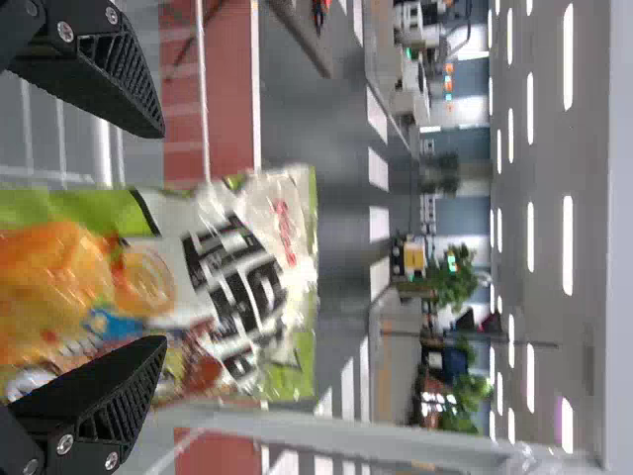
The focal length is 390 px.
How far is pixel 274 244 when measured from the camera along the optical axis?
0.817 ft

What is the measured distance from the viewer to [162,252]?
22.6 centimetres

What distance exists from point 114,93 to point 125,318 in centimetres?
13.4

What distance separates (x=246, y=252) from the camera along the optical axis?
0.784ft

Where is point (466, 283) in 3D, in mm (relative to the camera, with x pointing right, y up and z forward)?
(2377, -793, 6366)

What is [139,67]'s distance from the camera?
134 millimetres

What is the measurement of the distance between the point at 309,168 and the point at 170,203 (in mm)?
94

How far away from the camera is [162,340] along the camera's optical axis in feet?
0.49

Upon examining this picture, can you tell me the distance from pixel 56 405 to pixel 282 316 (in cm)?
15.7

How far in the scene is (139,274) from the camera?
0.22 m

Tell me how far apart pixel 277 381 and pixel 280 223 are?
0.11m

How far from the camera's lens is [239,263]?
0.24 m

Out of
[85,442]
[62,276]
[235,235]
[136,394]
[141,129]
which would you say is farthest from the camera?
[235,235]

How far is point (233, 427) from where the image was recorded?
0.28 m

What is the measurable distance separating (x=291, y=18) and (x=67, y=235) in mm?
1129

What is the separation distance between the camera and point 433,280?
21.203 feet

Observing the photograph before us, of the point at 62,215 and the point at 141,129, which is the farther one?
the point at 62,215

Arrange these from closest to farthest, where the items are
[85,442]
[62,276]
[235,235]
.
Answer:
[85,442]
[62,276]
[235,235]

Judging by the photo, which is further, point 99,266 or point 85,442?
point 99,266

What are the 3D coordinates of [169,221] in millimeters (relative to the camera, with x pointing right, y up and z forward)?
(-90, 8, 231)

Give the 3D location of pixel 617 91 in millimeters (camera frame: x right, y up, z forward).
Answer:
(153, 74, 199)

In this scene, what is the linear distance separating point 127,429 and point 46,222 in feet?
0.45

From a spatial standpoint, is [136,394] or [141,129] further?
[141,129]
